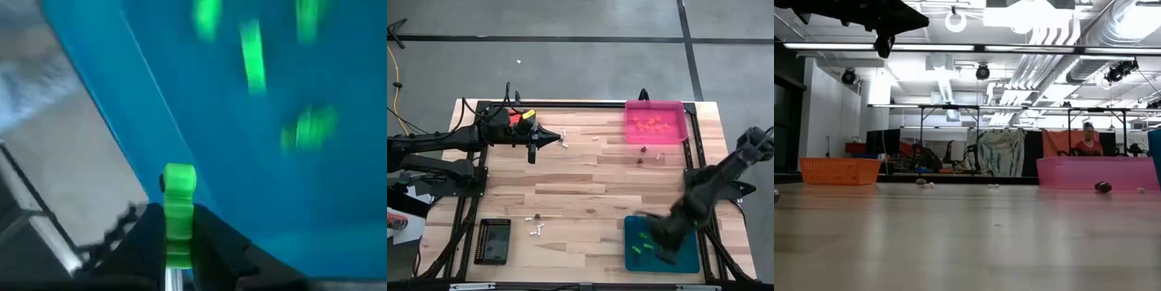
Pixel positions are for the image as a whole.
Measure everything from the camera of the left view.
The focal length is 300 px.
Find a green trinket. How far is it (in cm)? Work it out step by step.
Location: (177, 196)
Endpoints: (179, 163), (179, 269)
Size in the image = 269 - 163 = 106 px
True size ≈ 3.5 cm
Distance = focal length * true size / size in the image = 300 * 3.5 / 106 = 9.9 cm
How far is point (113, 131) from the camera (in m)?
0.193
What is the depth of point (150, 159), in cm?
21.7
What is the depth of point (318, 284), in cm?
3.5
